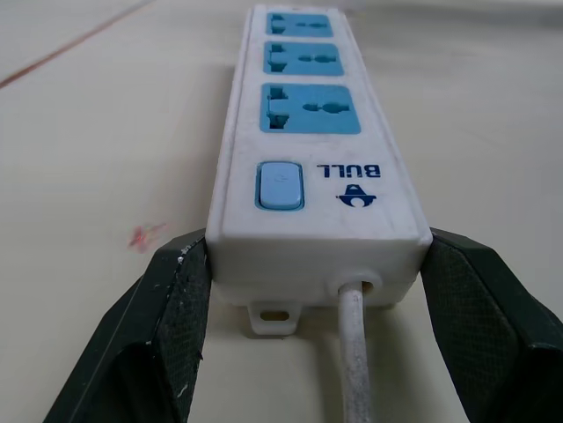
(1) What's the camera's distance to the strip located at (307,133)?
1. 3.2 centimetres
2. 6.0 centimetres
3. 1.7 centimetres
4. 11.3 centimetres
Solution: 4
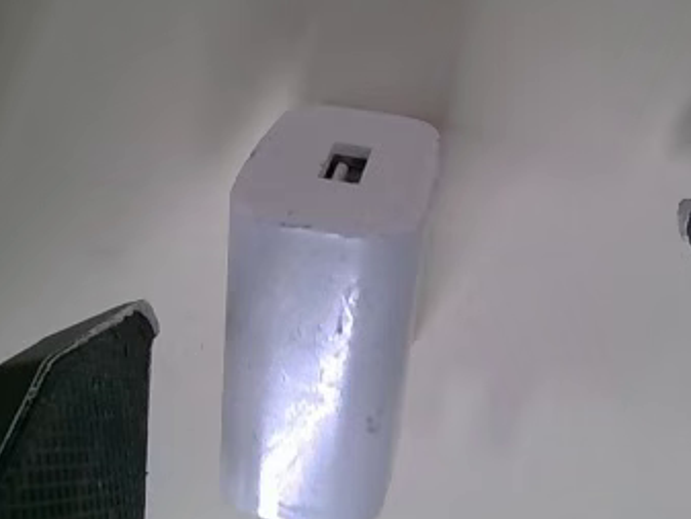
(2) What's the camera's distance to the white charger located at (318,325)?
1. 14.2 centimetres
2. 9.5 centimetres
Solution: 2
